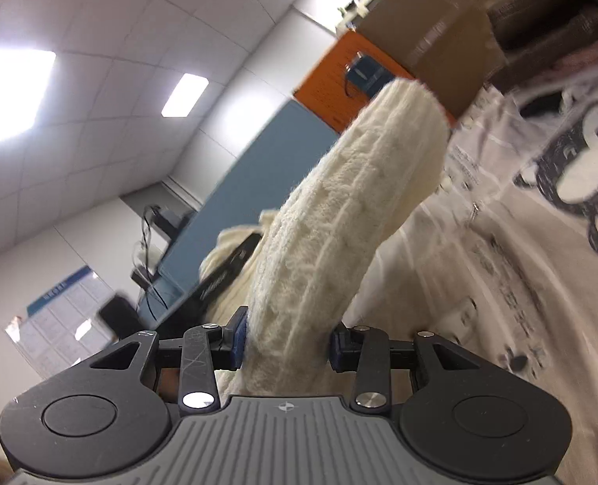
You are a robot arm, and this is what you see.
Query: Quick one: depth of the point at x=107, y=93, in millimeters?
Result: about 1838mm
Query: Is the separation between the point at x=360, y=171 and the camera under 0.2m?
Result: yes
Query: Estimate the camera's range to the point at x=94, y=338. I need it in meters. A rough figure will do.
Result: about 1.96m
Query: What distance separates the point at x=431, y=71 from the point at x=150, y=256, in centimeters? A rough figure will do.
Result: about 78cm
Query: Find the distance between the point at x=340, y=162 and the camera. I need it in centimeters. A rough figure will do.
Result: about 11cm
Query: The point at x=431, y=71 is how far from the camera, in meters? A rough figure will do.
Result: about 0.47m
